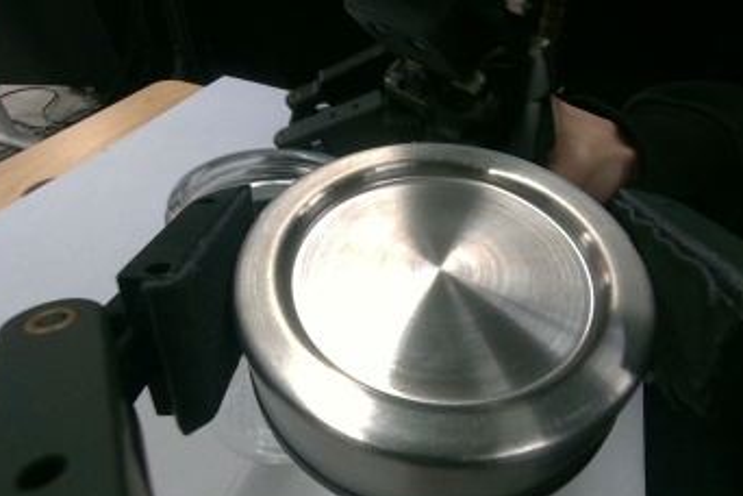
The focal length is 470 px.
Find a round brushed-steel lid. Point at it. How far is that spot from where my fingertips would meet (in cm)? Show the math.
Where the fingertips would meet: pixel (422, 240), depth ~ 10.8 cm
Round brushed-steel lid: pixel (444, 290), depth ~ 8.6 cm
Ahead = object depth - fingertip depth = 8.6 - 10.8 = -2.2 cm
Right of the fingertips ~ 0.3 cm
Down from the fingertips ~ 1.0 cm
Straight-line distance = sqrt(ahead**2 + right**2 + down**2) = sqrt((-2.2)**2 + 0.3**2 + 1.0**2) = 2.4 cm
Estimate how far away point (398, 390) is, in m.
0.074
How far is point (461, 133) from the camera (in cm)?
16.5
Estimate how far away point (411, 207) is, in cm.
10.1
